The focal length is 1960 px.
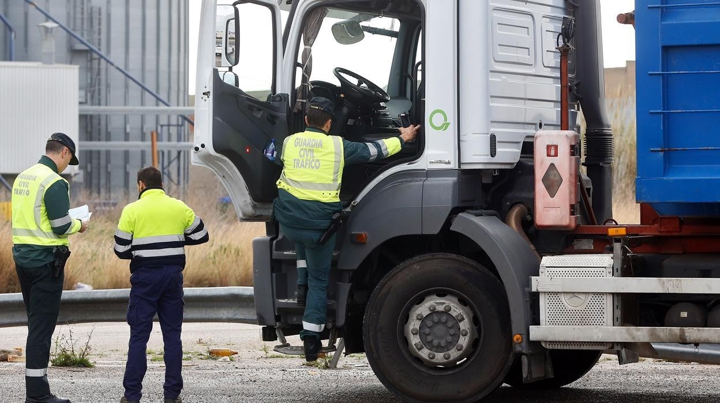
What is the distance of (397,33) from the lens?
13.1 metres

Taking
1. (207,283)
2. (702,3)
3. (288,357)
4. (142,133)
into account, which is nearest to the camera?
(702,3)

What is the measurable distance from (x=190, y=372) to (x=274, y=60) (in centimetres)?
343

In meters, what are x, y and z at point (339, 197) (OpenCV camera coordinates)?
(-0.14, -0.03, 12.97)

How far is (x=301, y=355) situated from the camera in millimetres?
12852

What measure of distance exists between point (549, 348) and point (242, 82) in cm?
295

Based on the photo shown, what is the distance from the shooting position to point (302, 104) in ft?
42.9

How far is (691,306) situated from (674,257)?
50 centimetres

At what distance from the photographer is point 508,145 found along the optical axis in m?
12.2

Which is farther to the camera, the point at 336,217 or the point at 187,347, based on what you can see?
the point at 187,347

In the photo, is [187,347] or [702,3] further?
[187,347]

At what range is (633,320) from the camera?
11.3 metres

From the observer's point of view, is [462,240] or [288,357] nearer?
[462,240]

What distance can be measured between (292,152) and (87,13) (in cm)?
4125

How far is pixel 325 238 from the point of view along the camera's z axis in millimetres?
12156

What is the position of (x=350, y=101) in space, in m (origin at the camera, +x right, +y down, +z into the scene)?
(-0.06, -0.66, 12.92)

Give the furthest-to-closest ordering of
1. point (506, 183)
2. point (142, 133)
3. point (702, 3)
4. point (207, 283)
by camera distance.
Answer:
point (142, 133), point (207, 283), point (506, 183), point (702, 3)

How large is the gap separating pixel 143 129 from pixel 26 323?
35825 mm

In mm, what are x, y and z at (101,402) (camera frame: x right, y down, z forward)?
(-1709, 1324, 12937)

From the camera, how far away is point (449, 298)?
11.7 meters

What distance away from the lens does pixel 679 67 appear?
10.8 metres

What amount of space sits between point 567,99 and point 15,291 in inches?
428

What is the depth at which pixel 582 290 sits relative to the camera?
11.1 metres
